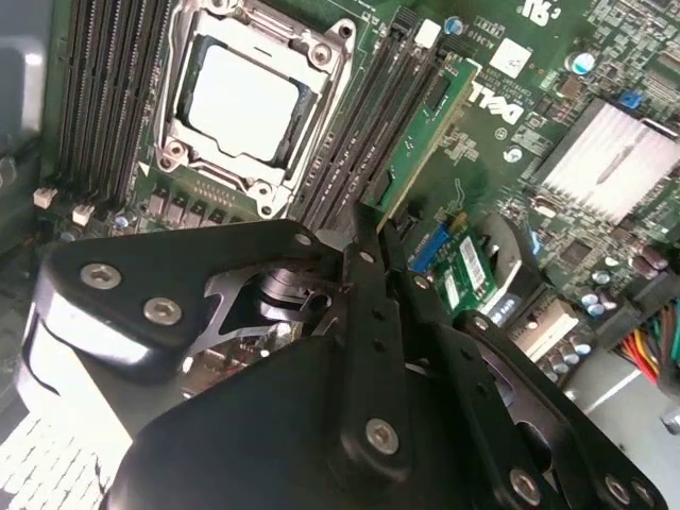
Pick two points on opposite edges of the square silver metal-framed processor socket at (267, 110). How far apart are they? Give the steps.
True size ~ 7.7 cm
Opposite edges: (161, 89), (326, 122)
Size in pixels = sqrt((326 - 161)**2 + (122 - 89)**2) = 168 px
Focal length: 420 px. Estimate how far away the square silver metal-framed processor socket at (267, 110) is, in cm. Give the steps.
Distance = focal length * true size / size in pixels = 420 * 7.7 / 168 = 19.2 cm
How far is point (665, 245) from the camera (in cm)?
21.2
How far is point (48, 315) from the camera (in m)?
0.07
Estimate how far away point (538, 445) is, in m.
0.10
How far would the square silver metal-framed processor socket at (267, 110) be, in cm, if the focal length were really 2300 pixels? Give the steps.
Distance = focal length * true size / size in pixels = 2300 * 7.7 / 168 = 105.4 cm
